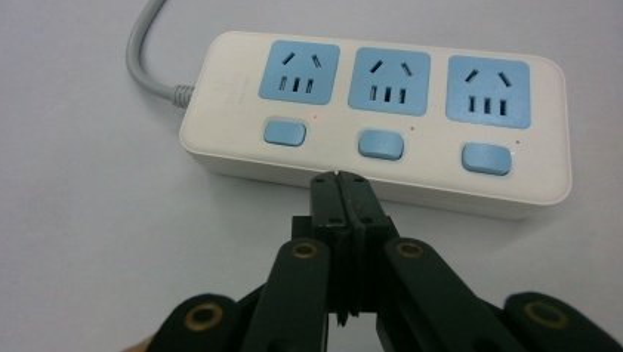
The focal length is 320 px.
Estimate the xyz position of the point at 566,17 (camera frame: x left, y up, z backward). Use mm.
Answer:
(-149, 93, -187)

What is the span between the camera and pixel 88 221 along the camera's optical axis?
0.172 metres

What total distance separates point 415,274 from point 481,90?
11.0 centimetres

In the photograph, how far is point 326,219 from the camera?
82mm

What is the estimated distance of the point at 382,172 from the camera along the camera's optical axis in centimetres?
13.3

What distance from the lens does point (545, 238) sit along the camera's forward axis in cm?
14.7

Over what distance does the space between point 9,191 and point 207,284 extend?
13.4 centimetres

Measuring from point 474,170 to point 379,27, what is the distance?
0.115 m

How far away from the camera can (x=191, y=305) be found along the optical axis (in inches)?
2.31

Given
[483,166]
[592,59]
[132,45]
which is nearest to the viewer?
[483,166]

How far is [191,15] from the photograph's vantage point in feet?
0.708

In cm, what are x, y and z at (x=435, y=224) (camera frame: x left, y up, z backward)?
(-5.9, -2.3, -15.3)

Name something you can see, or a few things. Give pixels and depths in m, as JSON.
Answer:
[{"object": "desk", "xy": [88, 243], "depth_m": 0.167}]

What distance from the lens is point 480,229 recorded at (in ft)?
0.494

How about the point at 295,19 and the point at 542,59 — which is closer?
the point at 542,59

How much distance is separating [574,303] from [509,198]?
0.060 metres

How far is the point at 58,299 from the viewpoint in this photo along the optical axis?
0.158m

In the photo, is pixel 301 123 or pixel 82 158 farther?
pixel 82 158
